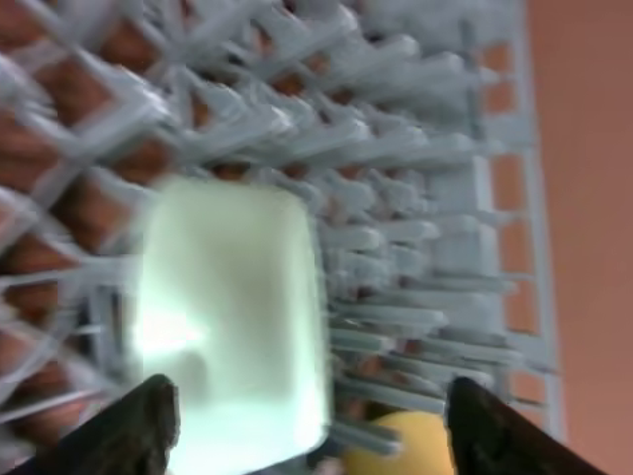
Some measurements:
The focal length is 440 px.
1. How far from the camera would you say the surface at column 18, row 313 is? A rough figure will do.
Depth: 18 centimeters.
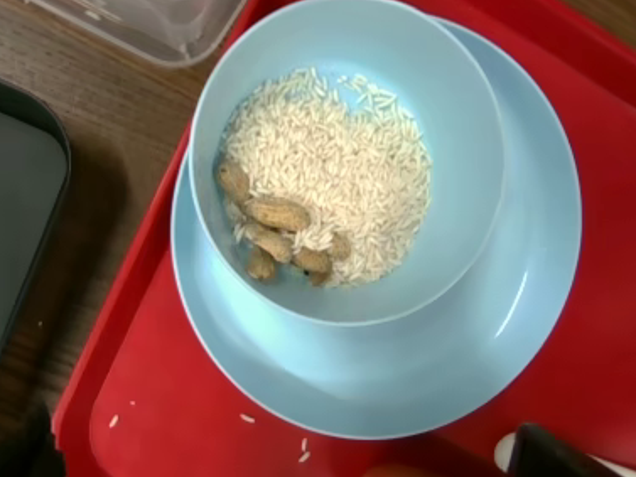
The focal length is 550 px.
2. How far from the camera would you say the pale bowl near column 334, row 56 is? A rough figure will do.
Depth: 24 centimeters.
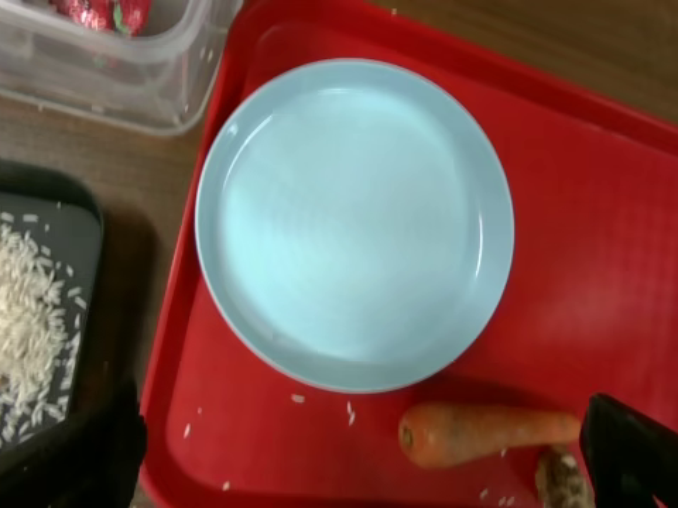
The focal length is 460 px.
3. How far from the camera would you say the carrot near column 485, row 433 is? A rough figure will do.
Depth: 25 centimeters.
